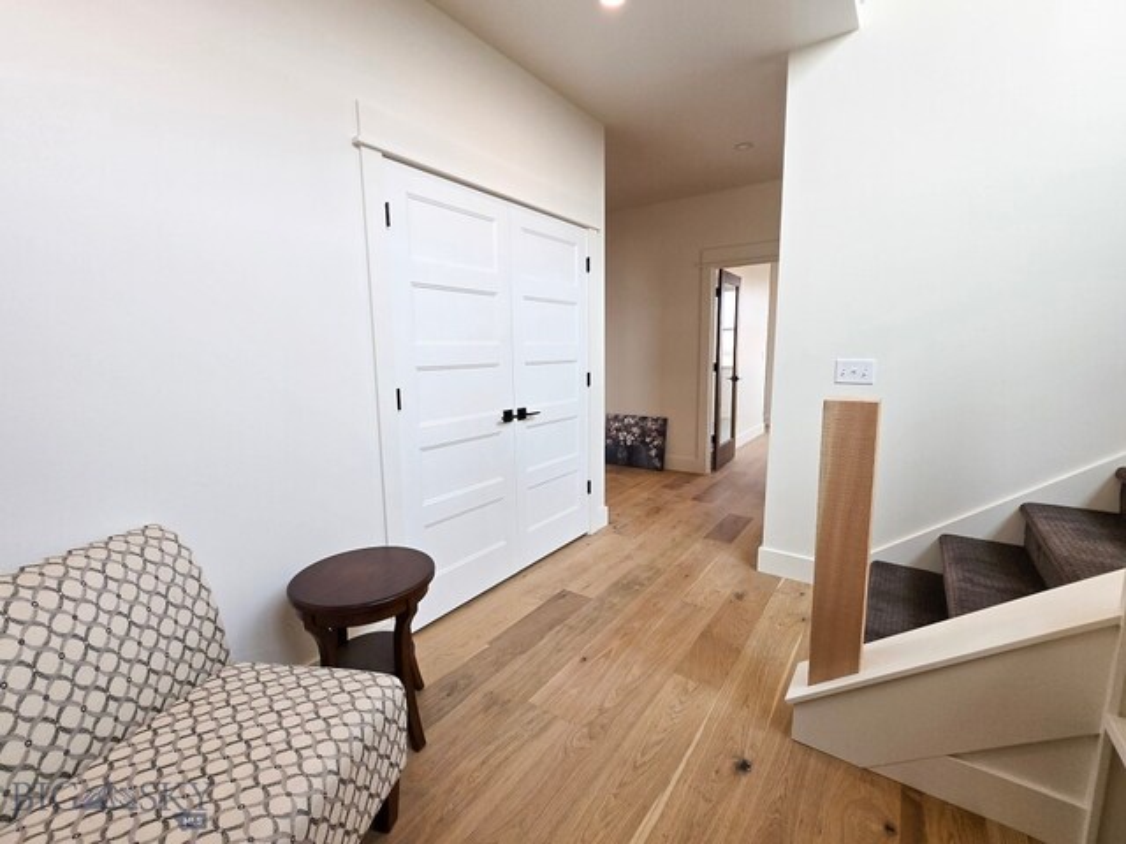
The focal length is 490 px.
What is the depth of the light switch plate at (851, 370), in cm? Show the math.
Edge pixels: (833, 370), (875, 372)
True size ≈ 20.5 cm
Size in pixels = sqrt((875 - 833)^2 + (372 - 370)^2) = 42 px
Distance = focal length * true size / size in pixels = 490 * 20.5 / 42 = 239.2 cm
